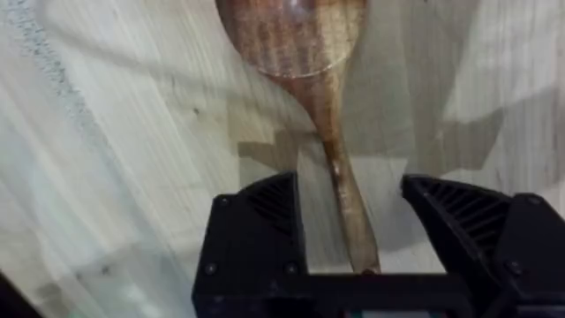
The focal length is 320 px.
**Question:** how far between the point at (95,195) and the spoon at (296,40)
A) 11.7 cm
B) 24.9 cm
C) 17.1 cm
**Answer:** C

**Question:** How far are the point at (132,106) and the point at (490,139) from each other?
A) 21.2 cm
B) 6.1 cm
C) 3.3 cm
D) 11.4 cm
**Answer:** A

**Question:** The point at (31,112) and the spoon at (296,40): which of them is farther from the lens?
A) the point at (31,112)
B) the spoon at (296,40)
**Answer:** A

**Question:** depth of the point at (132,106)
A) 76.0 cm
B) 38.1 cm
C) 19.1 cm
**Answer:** C

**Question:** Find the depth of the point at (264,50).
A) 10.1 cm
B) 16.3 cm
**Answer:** B

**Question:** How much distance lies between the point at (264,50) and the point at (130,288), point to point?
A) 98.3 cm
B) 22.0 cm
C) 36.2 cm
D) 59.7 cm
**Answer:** B

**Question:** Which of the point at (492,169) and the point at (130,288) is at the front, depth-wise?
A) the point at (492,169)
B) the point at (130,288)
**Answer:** A

